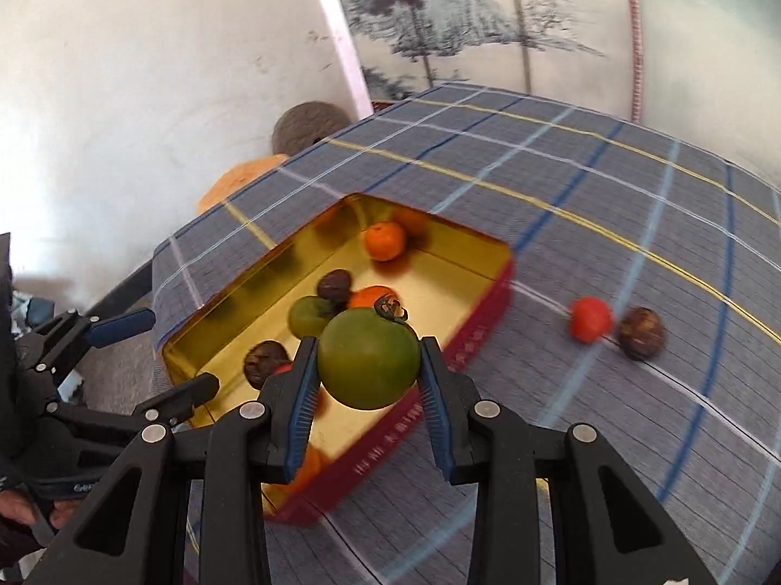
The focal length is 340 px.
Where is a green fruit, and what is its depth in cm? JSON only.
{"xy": [368, 348], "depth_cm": 10.1}
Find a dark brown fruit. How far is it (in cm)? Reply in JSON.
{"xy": [640, 328], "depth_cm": 16.6}
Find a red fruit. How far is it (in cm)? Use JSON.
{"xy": [592, 321], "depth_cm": 18.3}
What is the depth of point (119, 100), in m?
1.086
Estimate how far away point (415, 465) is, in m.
0.174
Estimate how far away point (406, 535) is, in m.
0.141
